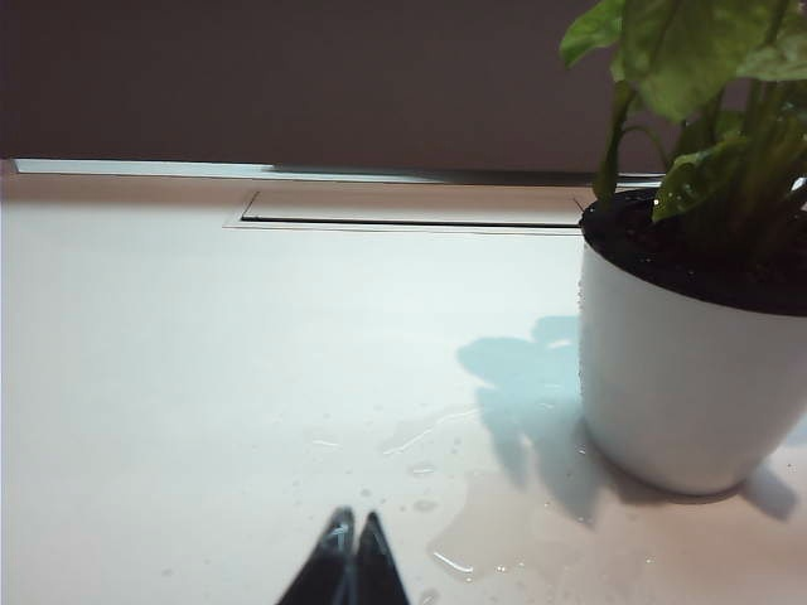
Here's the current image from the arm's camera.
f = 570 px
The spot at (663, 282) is 127 millimeters above the table.
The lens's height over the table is 233 millimeters.
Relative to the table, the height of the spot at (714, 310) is 122 millimeters.
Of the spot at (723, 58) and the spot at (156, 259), the spot at (156, 259) is lower.
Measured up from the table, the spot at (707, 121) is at 180 millimeters.
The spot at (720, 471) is 25 millimeters above the table.
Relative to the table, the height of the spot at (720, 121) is 180 millimeters.
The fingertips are 152 millimeters off the table.
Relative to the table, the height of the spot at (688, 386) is 80 millimeters.
